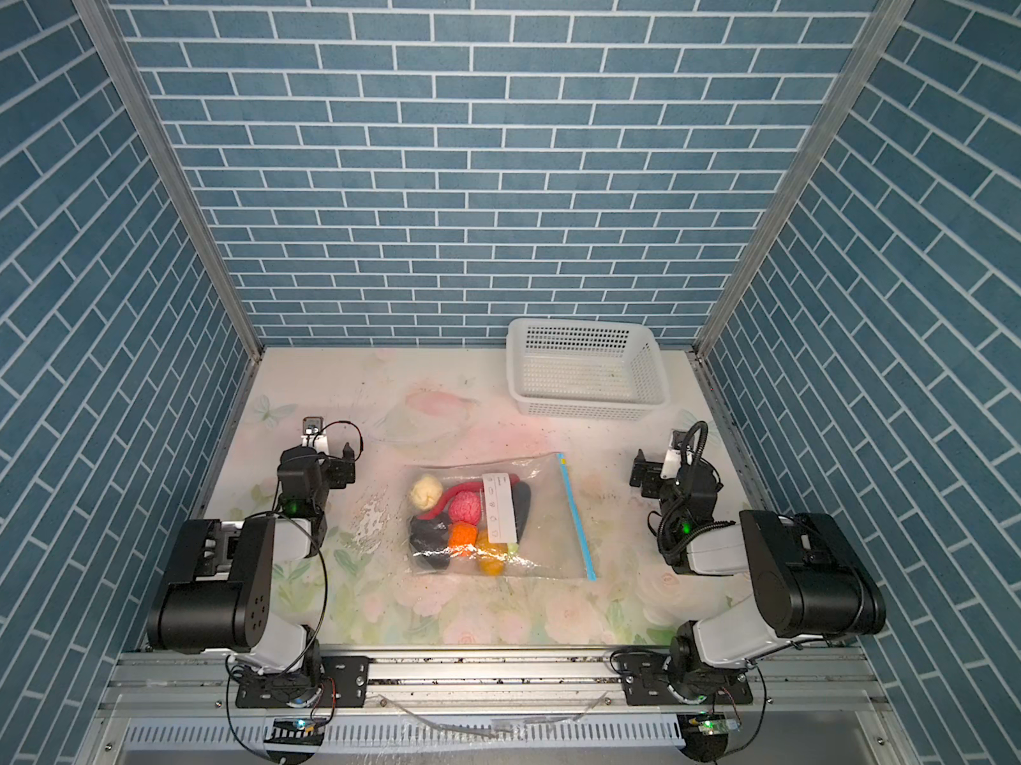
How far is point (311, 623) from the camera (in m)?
0.813
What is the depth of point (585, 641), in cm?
80.1
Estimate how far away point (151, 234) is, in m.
0.860
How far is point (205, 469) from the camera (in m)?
1.047
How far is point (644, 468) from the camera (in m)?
0.878
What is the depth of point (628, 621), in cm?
82.0
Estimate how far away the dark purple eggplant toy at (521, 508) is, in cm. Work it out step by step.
Endpoints: (521, 480), (521, 536)
Physical span ≈ 11.5 cm
Span in the image = 536 - 480 = 56 px
Focal length ≈ 470 px
Depth = focal length × physical span / span in the image = 470 × 11.5 / 56 = 96.5 cm
